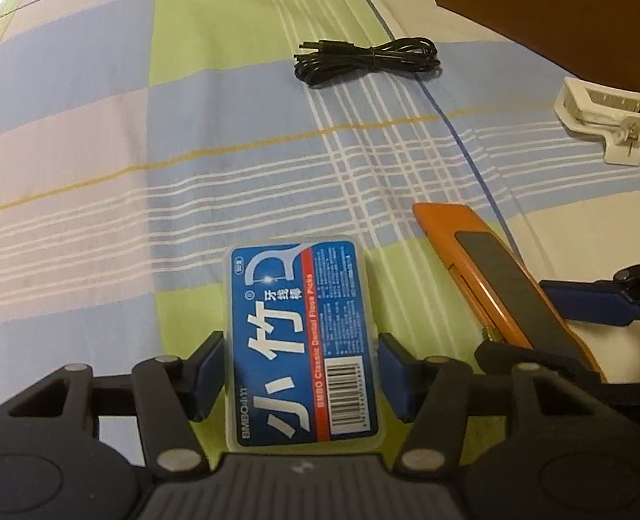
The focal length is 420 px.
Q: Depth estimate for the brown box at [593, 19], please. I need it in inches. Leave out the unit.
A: 8.1
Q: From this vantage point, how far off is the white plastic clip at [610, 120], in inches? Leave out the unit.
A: 8.0
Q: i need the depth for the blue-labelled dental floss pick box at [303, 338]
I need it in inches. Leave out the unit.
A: 5.6
